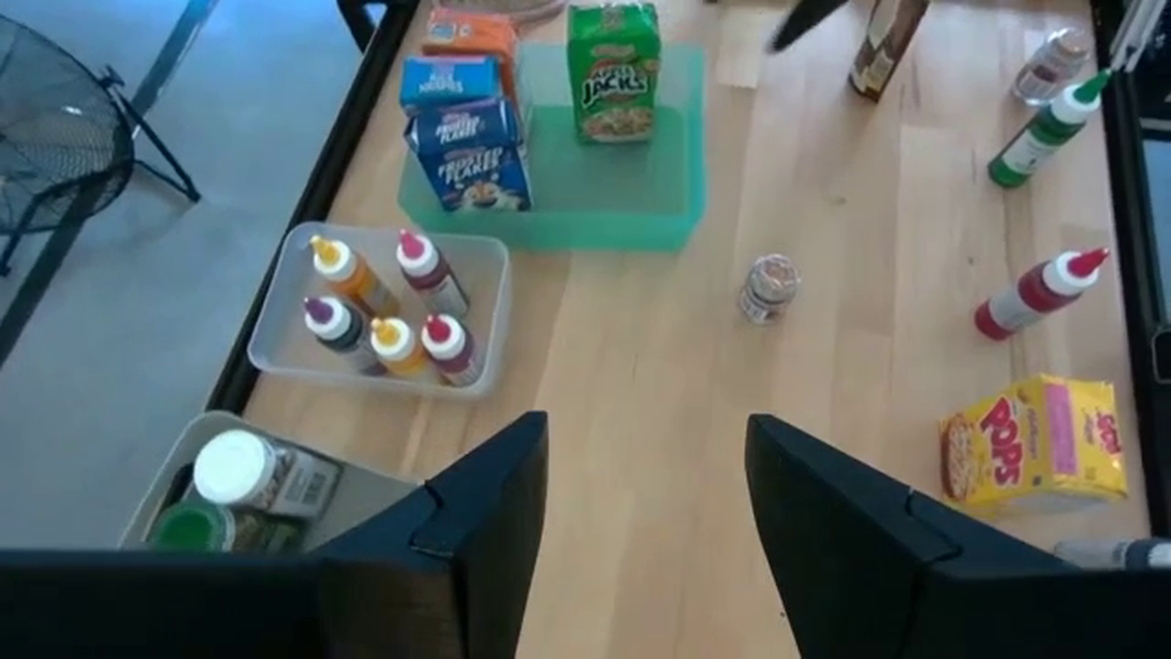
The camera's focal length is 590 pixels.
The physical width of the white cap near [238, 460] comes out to 0.046 metres.
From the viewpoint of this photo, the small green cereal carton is 0.472 metres away.
